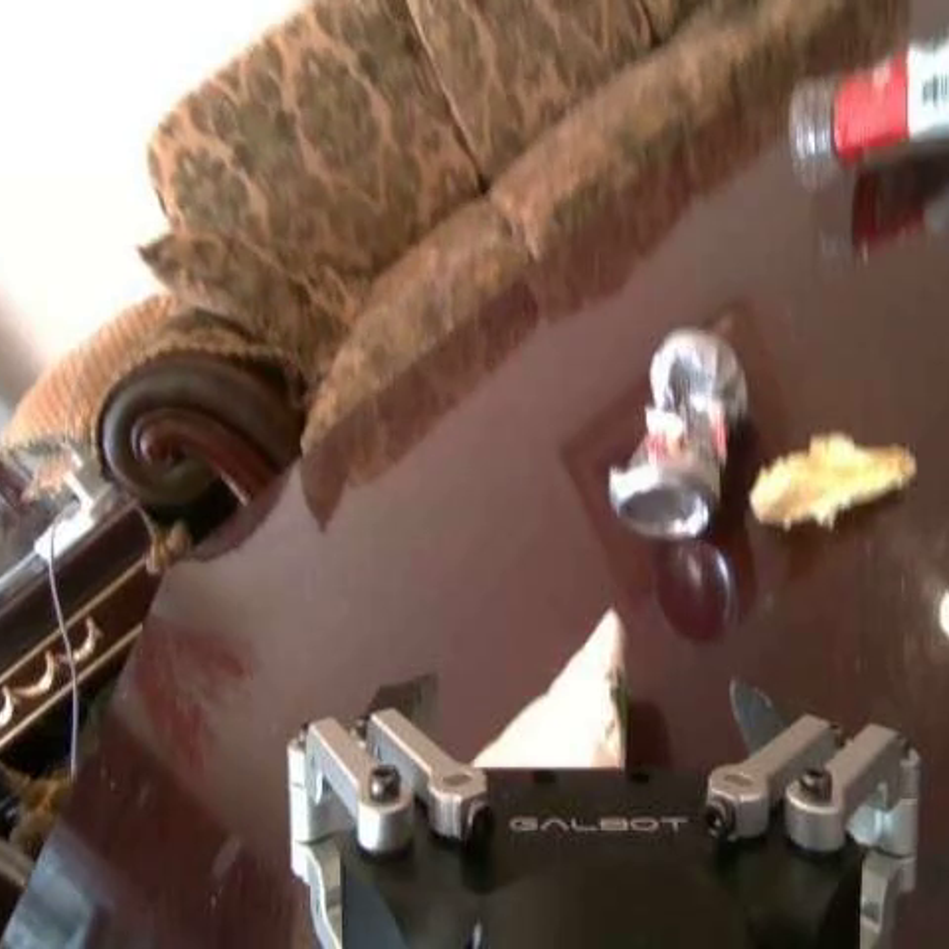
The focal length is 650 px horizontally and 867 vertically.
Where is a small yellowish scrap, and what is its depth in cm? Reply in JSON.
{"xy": [831, 483], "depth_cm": 30.4}
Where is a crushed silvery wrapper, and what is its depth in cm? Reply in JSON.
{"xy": [681, 431], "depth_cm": 34.3}
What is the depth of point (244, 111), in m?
1.600
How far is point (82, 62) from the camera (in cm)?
173.4
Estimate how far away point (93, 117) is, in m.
1.777
